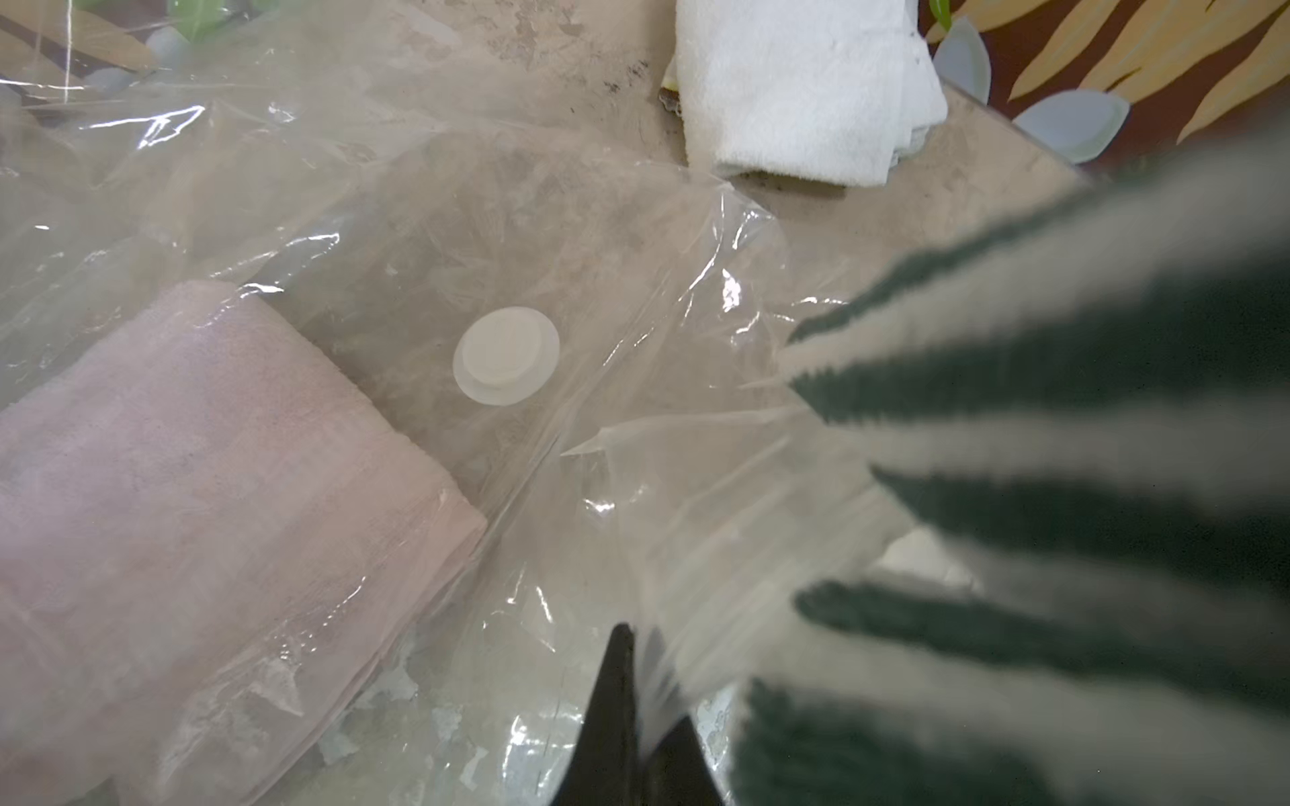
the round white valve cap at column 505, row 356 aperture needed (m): 0.06
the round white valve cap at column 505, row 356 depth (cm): 27
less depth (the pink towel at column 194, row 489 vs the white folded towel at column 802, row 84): pink towel
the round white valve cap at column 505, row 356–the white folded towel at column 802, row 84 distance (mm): 249
